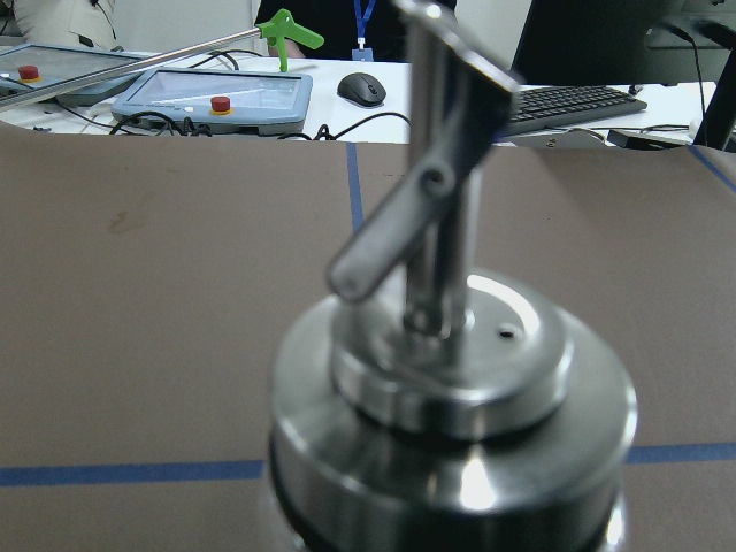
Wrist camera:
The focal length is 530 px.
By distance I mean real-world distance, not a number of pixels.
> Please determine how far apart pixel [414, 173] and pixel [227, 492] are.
194 mm
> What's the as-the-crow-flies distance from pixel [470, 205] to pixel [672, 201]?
482 mm
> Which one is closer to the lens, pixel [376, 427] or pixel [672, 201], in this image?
pixel [376, 427]
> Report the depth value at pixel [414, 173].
128 mm
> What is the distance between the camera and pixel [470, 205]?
135 mm
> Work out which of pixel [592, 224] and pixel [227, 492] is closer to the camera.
pixel [227, 492]
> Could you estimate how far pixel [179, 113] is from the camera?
808 mm
